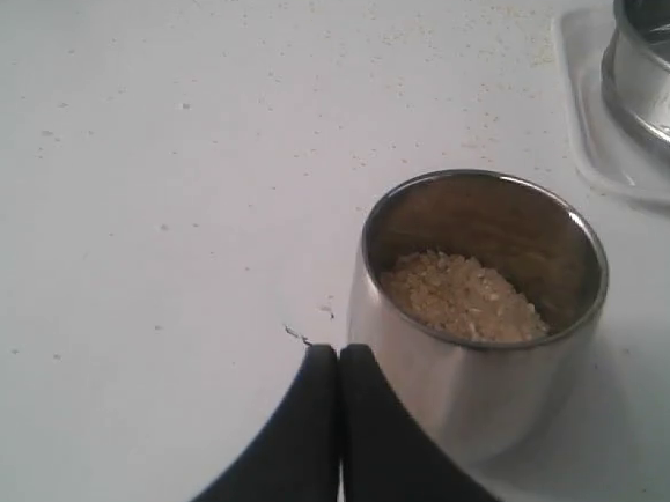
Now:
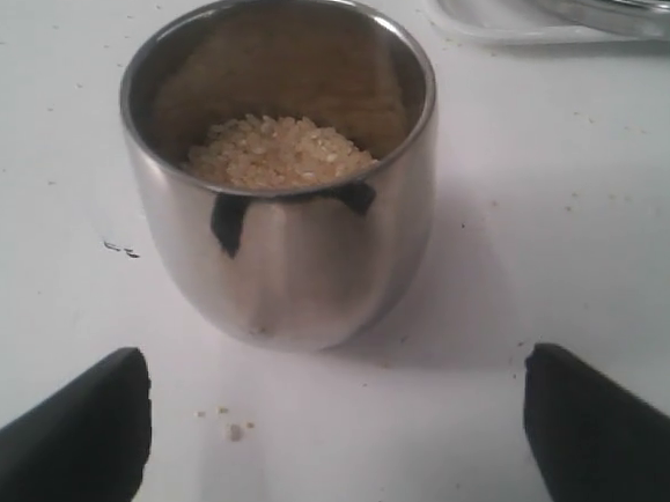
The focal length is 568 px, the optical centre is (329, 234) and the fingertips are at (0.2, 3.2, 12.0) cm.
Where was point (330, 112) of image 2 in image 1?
[493, 254]
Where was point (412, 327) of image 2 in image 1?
[541, 458]
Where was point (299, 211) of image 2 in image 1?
[477, 357]
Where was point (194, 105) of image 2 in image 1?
[390, 238]
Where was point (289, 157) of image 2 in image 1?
[459, 292]
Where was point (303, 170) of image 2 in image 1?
[470, 305]
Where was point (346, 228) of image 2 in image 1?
[512, 378]
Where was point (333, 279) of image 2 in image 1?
[490, 412]
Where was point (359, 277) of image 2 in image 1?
[510, 416]
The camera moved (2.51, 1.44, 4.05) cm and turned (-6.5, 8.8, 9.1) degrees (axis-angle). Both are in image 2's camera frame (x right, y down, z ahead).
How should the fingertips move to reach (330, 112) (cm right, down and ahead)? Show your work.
Match in image 1: (493, 254)
Lens distortion: small
With the camera's turn undone = (493, 254) rotated by (6.5, -8.8, -9.1) degrees = (399, 171)
Disparity in x = 399 - 330 = 69 px
Pixels from centre = 399 - 329 = 70 px
Depth = (focal length · move right - pixels from centre · move ahead) / disparity = (568 · 2.51 - 70 · 4.05) / 69 = (1425.68 - 283.5) / 69 = 1142.18 / 69 = 16.6 cm
Right of the camera = (x - centre x) · depth / focal length = (330 - 329) · 16.6 / 568 = 0.0 cm
Down from the camera = (y - centre y) · depth / focal length = (112 - 234) · 16.6 / 568 = -3.6 cm
Offset = (right, down, depth) - fingertips = (0.0, -3.6, 16.6) - (0.2, 3.2, 12.0) = (-0.2, -6.8, 4.6) cm
Would closing now pinch that exact spot? no
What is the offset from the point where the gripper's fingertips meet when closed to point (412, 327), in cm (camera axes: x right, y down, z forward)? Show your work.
Match in image 1: (541, 458)
Lens distortion: small
With the camera's turn undone = (541, 458) rotated by (6.5, -8.8, -9.1) degrees = (466, 352)
Disparity in x = 466 - 412 = 54 px
Pixels from centre = 466 - 329 = 137 px
Depth = (focal length · move right - pixels from centre · move ahead) / disparity = (568 · 2.51 - 137 · 4.05) / 54 = (1425.68 - 554.85) / 54 = 870.83 / 54 = 16.1 cm
Right of the camera = (x - centre x) · depth / focal length = (412 - 329) · 16.1 / 568 = 2.4 cm
Down from the camera = (y - centre y) · depth / focal length = (327 - 234) · 16.1 / 568 = 2.6 cm
Offset = (right, down, depth) - fingertips = (2.4, 2.6, 16.1) - (0.2, 3.2, 12.0) = (2.2, -0.6, 4.1) cm
Would closing now pinch that exact spot? no
